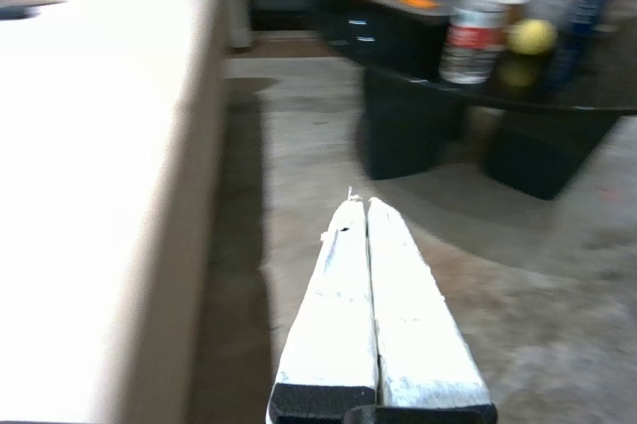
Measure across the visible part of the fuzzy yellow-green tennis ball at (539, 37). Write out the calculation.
True size ≈ 8.8 cm
Edges: (510, 35), (556, 39)
Apparent size = √((556 - 510)² + (39 - 35)²) = 46 px
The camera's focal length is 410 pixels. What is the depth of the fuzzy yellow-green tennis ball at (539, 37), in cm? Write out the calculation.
Depth = focal length · true size / apparent size = 410 · 8.8 / 46 = 78.4 cm
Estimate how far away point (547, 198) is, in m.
1.172
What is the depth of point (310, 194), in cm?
116.5
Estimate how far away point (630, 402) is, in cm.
75.9
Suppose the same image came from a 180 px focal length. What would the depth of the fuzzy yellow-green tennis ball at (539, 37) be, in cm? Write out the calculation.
Depth = focal length · true size / apparent size = 180 · 8.8 / 46 = 34.4 cm
